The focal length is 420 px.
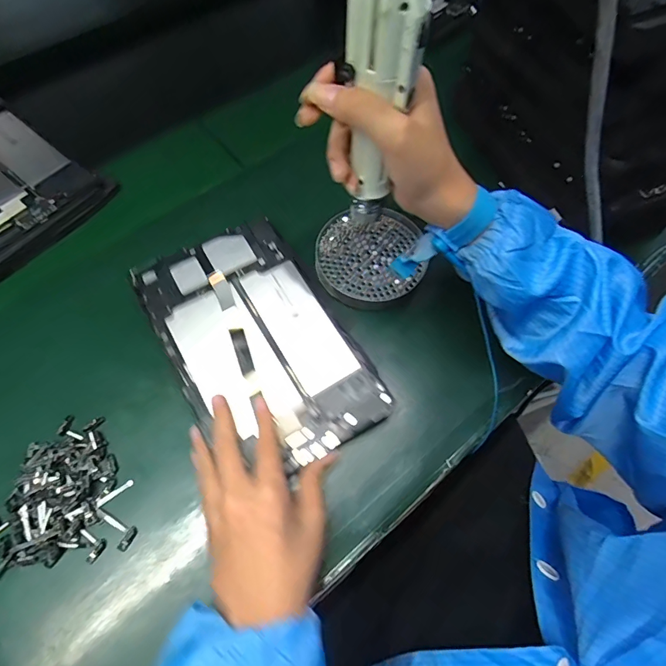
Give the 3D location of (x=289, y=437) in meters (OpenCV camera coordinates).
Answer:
(-0.036, 0.087, 0.351)

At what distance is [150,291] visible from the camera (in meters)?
0.401

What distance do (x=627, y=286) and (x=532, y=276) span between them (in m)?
0.077

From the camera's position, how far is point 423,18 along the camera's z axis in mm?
227

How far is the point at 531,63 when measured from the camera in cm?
41.1

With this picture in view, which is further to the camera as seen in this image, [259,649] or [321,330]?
[321,330]

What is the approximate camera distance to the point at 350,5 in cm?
23.6

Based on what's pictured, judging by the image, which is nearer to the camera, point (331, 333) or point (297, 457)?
point (297, 457)

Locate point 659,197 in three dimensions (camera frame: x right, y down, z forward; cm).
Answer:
(30.6, -12.7, 39.8)

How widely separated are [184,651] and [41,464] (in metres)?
0.197

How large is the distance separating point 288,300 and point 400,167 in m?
0.169

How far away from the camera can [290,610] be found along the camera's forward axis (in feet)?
0.874

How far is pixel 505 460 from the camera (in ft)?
1.750

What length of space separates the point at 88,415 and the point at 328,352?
0.726 ft

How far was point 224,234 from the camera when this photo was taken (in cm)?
43.3

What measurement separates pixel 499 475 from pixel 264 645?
1.201ft

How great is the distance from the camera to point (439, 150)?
0.965ft

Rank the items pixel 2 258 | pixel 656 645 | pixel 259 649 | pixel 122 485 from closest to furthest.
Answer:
pixel 656 645
pixel 259 649
pixel 122 485
pixel 2 258

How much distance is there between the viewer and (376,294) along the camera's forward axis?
0.426 m

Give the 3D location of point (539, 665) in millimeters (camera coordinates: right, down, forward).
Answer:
(133, 215, 273)

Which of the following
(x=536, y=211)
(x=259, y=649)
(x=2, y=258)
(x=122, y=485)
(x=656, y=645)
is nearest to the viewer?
(x=656, y=645)

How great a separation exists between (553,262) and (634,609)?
0.226 metres

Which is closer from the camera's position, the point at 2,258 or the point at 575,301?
the point at 575,301
